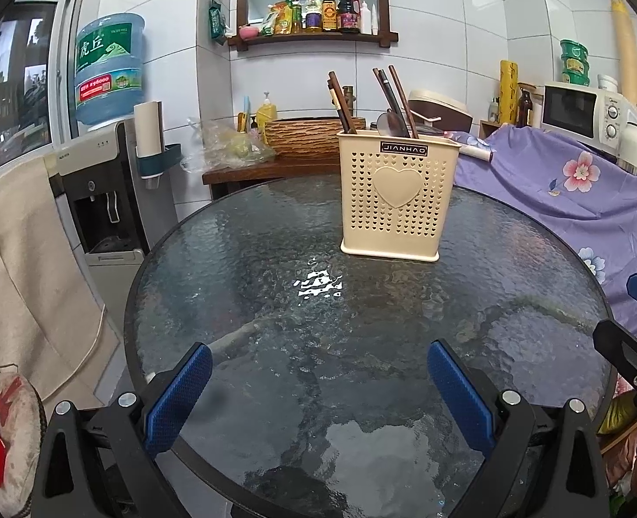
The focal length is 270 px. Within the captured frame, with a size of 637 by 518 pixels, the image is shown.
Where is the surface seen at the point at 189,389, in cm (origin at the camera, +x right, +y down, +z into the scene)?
(-4.9, 4.9, 8.5)

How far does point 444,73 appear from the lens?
1.007 meters

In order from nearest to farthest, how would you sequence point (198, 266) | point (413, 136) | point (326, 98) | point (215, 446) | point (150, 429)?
point (150, 429)
point (215, 446)
point (413, 136)
point (198, 266)
point (326, 98)

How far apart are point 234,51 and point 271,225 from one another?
110.7 centimetres

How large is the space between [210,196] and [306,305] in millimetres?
818

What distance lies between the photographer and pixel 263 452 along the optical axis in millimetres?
144

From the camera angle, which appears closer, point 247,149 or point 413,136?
point 413,136

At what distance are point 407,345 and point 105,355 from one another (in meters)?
1.151

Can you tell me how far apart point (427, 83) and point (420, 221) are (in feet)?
3.876

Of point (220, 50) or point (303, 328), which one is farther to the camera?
point (220, 50)

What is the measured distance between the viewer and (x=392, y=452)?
0.462 feet

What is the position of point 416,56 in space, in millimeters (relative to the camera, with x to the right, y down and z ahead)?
(473, -992, 972)

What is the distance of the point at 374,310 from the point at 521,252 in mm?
299

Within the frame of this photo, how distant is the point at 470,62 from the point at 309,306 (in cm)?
150.5

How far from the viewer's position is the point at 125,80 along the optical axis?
53.5cm

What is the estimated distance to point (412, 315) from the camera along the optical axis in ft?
0.835

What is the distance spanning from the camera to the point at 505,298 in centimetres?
26.5

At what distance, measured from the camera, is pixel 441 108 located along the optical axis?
0.903 metres

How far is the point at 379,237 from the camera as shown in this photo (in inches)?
13.24

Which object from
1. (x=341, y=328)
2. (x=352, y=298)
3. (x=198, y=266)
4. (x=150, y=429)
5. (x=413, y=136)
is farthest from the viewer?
(x=198, y=266)

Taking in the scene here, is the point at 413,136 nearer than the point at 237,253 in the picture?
Yes

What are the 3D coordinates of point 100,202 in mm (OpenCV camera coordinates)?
(-717, -189, 655)

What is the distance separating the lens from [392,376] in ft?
0.642
